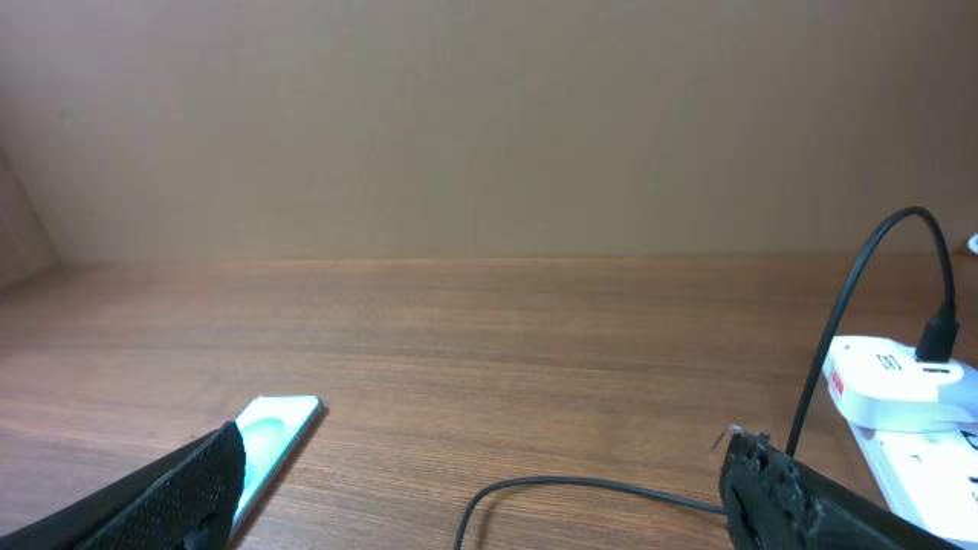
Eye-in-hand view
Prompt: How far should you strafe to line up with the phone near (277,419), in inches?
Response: Left by 6.6 in

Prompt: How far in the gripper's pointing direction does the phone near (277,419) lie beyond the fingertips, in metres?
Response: 0.239 m

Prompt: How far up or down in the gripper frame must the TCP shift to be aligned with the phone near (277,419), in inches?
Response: Down by 7.9 in

